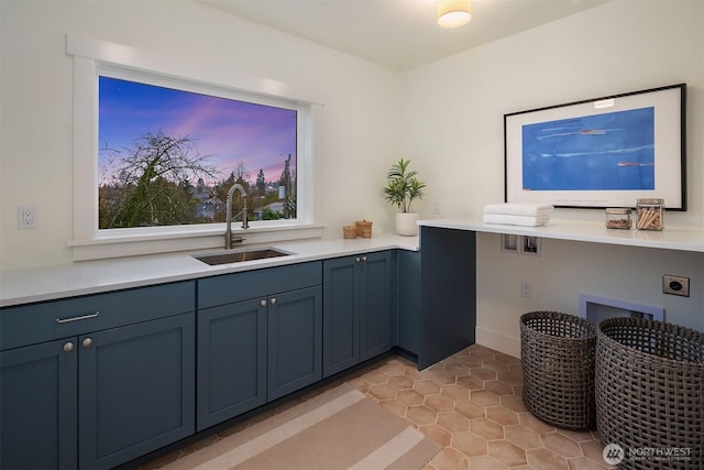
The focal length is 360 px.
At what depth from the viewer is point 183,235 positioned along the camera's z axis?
2.25 m

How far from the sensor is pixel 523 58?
2.64 m

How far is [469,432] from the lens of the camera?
6.32ft

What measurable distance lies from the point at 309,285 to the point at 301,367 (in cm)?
48

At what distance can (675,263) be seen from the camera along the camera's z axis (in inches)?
80.4

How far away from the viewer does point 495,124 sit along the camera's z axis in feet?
9.23

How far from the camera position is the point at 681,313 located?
2029 millimetres

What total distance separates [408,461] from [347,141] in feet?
7.75

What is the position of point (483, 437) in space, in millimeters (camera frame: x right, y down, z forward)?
(680, 1048, 1881)

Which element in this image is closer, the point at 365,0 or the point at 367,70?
the point at 365,0

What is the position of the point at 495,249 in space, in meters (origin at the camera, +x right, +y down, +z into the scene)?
(1.14, 0.11, 2.89)

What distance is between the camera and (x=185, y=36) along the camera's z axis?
2211 millimetres

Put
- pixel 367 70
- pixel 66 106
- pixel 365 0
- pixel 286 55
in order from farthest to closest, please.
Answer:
pixel 367 70, pixel 286 55, pixel 365 0, pixel 66 106

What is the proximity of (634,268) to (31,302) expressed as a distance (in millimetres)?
3005

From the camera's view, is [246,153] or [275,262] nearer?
[275,262]

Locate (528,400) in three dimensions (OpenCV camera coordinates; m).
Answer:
(1.02, 0.95, 2.10)

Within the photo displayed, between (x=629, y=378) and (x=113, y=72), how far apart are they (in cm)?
304

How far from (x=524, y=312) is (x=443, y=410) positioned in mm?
1069

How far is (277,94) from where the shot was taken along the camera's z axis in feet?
8.64

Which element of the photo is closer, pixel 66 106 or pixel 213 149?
pixel 66 106

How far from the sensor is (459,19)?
1892 millimetres

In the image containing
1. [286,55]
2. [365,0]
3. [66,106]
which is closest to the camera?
[66,106]

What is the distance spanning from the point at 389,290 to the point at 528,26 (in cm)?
210
